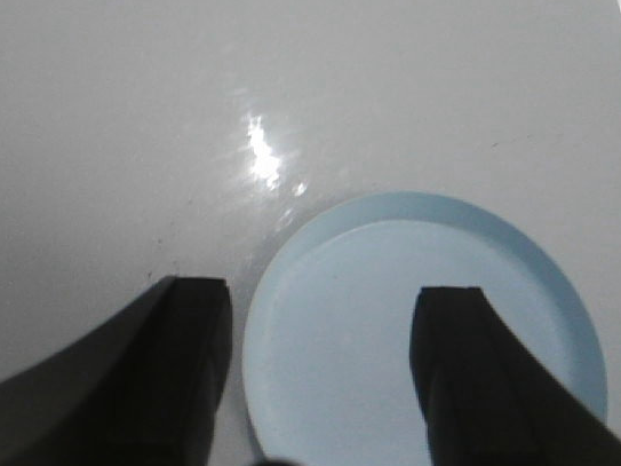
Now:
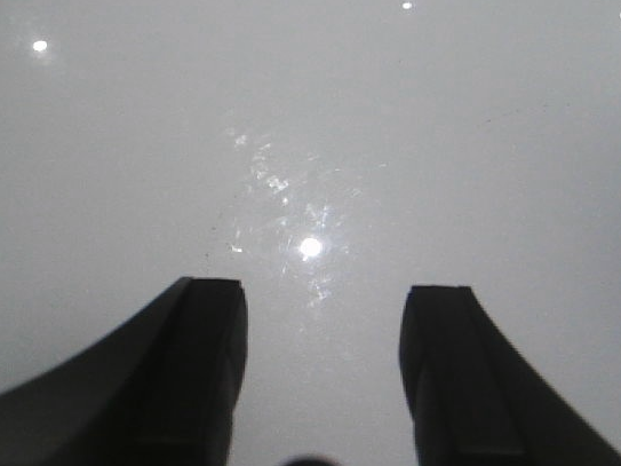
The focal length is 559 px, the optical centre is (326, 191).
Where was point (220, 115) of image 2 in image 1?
[186, 86]
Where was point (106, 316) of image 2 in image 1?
[24, 337]
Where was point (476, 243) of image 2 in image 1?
hidden
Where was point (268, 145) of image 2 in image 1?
[240, 136]
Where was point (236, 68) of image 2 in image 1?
[211, 25]
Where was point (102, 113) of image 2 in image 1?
[39, 62]
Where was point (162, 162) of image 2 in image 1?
[110, 139]
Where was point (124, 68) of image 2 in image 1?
[72, 2]
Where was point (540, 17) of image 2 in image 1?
[573, 16]
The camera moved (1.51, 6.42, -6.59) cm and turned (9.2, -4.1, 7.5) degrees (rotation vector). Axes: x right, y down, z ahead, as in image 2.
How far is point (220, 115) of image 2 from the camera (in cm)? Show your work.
In image 1: (186, 86)
Lens distortion: small
With the camera's turn undone = (186, 86) rotated by (-9.2, 4.1, -7.5) degrees = (223, 194)
Disparity in y = 194 - 115 = 79 px
Pixels from centre = 194 - 191 = 3 px
Depth = (focal length × move down - pixels from centre × move ahead) / disparity = (559 × 6.42 - 3 × (-6.59)) / 79 = (3588.78 - (-19.77)) / 79 = 3608.55 / 79 = 45.7 cm
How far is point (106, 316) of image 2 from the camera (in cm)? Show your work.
In image 1: (24, 337)
Lens distortion: small
With the camera's turn undone = (24, 337) rotated by (-9.2, 4.1, -7.5) degrees = (85, 468)
Disparity in y = 468 - 316 = 152 px
Pixels from centre = 468 - 191 = 277 px
Depth = (focal length × move down - pixels from centre × move ahead) / disparity = (559 × 6.42 - 277 × (-6.59)) / 152 = (3588.78 - (-1825.43)) / 152 = 5414.21 / 152 = 35.6 cm
